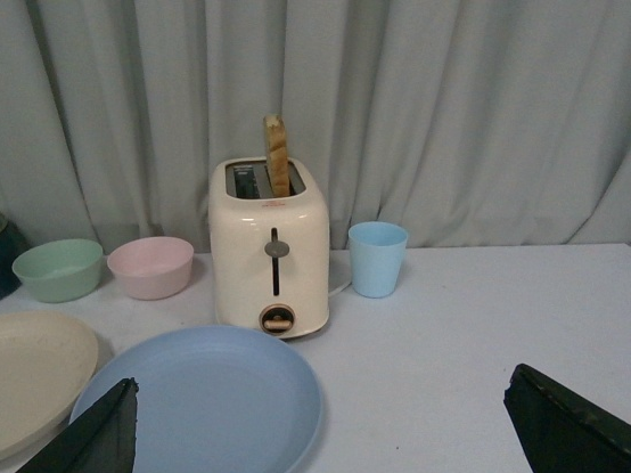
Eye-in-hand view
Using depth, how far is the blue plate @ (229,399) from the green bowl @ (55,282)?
Around 303mm
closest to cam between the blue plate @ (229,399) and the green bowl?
The blue plate
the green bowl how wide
Around 104mm
